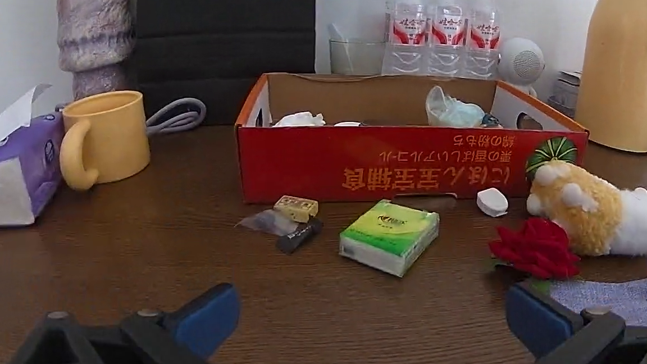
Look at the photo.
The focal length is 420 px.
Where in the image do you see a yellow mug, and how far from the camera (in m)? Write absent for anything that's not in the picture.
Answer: (106, 144), 0.36 m
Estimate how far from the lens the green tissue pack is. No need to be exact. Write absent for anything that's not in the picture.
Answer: 0.29 m
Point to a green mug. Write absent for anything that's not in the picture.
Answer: absent
